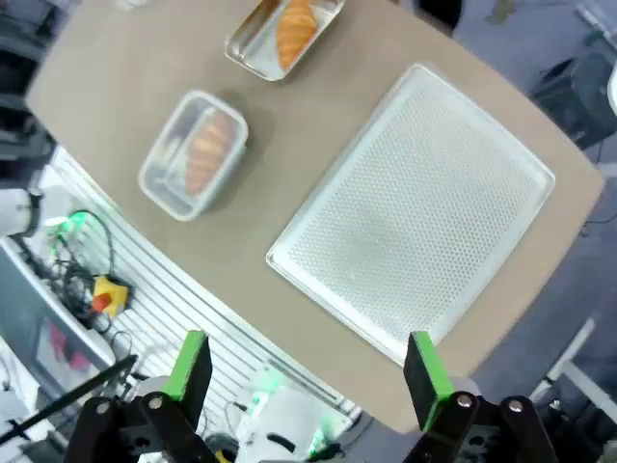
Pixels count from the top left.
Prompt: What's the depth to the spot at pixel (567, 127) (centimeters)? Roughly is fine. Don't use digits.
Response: one hundred five centimetres

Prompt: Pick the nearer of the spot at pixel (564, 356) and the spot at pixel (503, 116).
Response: the spot at pixel (503, 116)

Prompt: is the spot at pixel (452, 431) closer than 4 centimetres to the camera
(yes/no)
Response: no

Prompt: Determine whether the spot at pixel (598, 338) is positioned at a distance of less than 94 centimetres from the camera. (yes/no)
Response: no

